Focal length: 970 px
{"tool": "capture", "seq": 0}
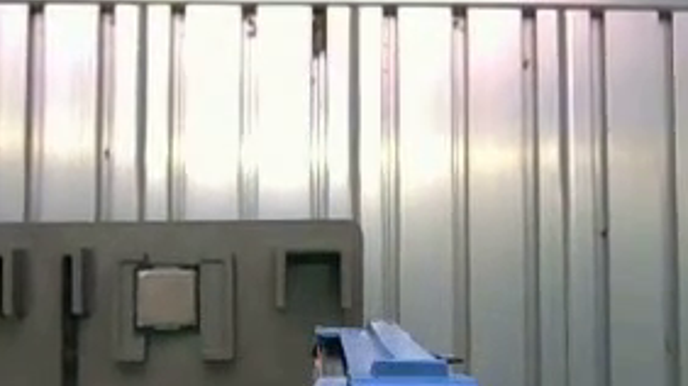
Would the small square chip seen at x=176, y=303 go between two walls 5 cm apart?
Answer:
yes
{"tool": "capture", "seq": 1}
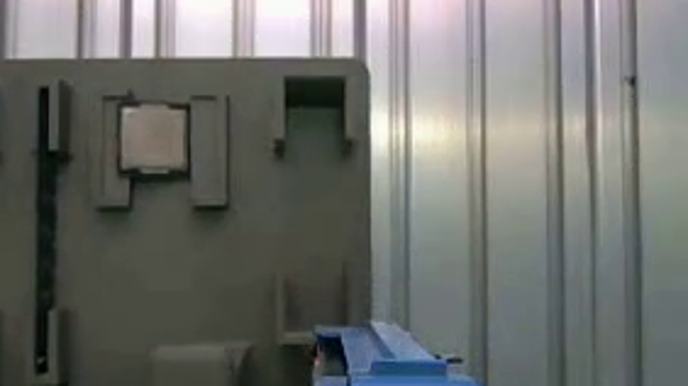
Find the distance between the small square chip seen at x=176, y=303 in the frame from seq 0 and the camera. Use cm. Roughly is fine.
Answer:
about 52 cm
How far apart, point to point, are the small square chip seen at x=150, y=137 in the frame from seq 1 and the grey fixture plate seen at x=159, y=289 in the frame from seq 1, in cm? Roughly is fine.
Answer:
about 7 cm
